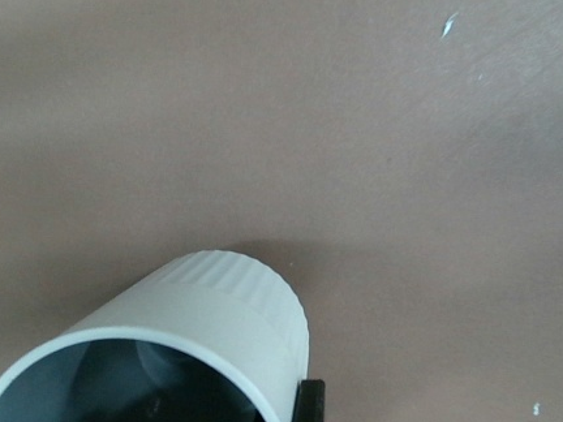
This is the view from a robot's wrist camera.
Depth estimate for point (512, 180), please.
I'd say 21.8 centimeters.
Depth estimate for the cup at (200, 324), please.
I'd say 13.7 centimeters.
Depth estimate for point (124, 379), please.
I'd say 19.9 centimeters.
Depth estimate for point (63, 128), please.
I'd say 23.7 centimeters.
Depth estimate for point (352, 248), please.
I'd say 22.9 centimeters.
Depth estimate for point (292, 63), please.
I'd say 22.4 centimeters.
